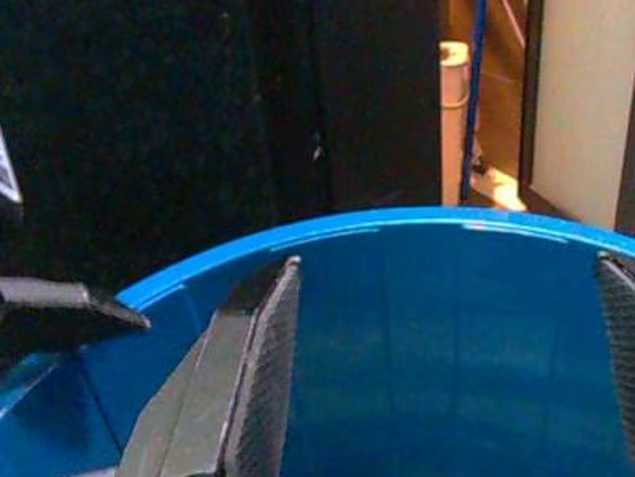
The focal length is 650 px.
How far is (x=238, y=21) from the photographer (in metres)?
0.351

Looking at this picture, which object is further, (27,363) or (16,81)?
(16,81)

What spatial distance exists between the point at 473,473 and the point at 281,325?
0.977ft

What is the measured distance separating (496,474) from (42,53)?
31.7cm

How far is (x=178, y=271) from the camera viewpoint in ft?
0.917

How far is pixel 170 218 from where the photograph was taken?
388 millimetres

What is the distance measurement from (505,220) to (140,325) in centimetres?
16.2

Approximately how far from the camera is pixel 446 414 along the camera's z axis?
0.345m

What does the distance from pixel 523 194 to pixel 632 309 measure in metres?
1.303

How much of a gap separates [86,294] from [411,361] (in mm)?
167

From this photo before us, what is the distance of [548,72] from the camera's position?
1156 mm

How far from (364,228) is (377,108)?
0.146 m

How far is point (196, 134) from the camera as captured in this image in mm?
371

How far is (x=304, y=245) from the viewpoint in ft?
0.968

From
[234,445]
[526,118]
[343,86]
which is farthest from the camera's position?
[526,118]

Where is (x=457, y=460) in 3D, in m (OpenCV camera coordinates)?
(0.078, 0.122, 0.357)

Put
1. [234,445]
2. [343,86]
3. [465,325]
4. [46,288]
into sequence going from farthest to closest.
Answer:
[343,86] > [465,325] > [46,288] > [234,445]

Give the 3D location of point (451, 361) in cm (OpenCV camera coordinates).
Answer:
(6.9, 6.3, 32.8)

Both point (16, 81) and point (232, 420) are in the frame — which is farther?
point (16, 81)

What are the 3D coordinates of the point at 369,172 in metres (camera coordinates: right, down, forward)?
(0.036, -0.045, 0.440)

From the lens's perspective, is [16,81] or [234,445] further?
[16,81]

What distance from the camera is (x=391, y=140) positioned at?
0.438 m

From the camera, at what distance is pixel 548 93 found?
1171 mm
